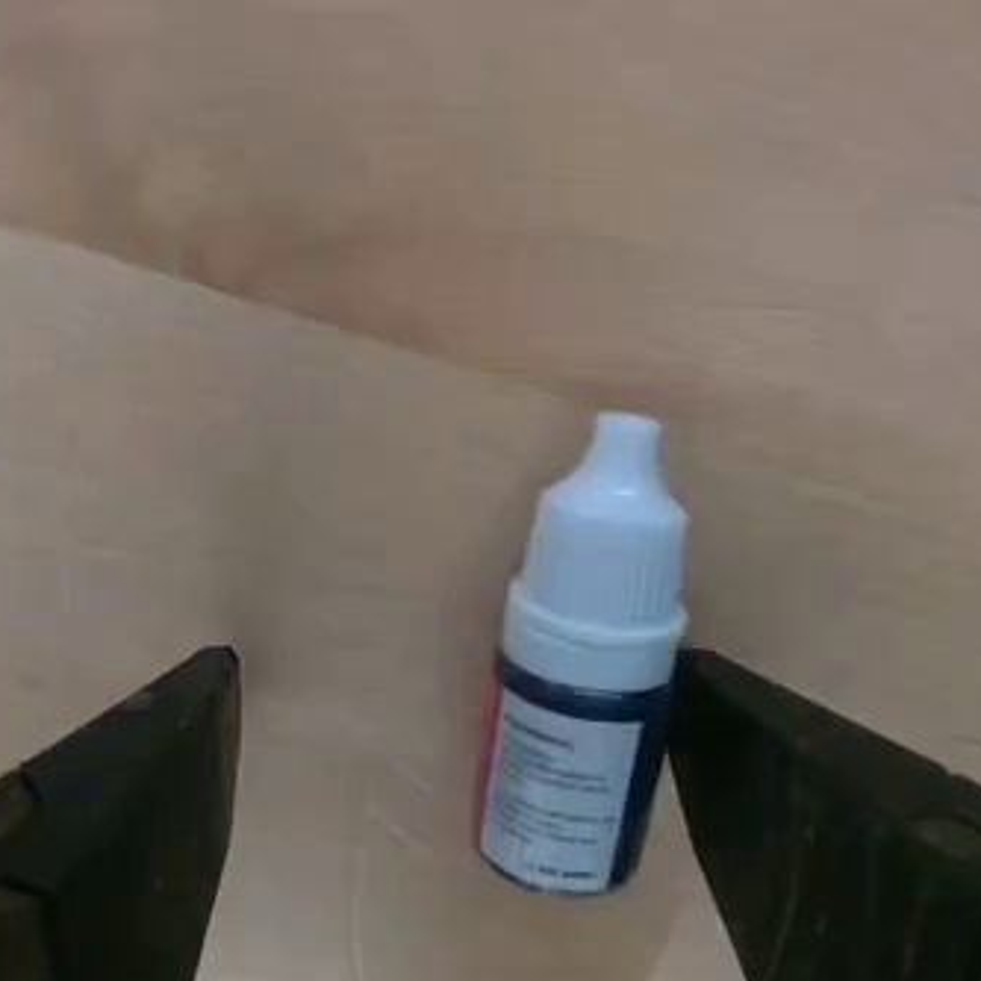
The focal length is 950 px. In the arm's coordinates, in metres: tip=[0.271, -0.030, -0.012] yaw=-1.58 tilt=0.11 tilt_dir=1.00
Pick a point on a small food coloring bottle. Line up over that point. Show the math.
Small food coloring bottle: at (578, 723)
Going straight down, the gripper lands at: (474, 684)
Error right in the picture ≈ 0.010 m
Error up in the picture ≈ 0.004 m
Picture right, in the arm's axes = (cos(yaw), sin(yaw)) = (cos(-1.58), sin(-1.58)) = (-0.009, -1.000)
Picture up, in the arm's axes = (-sin(yaw), cos(yaw)) = (1.000, -0.009)
Move = error right × picture right + error up × picture up = 0.010 × (-0.009, -1.000) + 0.004 × (1.000, -0.009) = (0.004, -0.010) m
New position = tip + move = (0.271, -0.030) + (0.004, -0.010) = (0.275, -0.040) m
Length of the move = √(0.004² + (-0.010)²) = 0.011 m
Already lined up (within 0.02 m)? 0.011 < 0.02, so yes
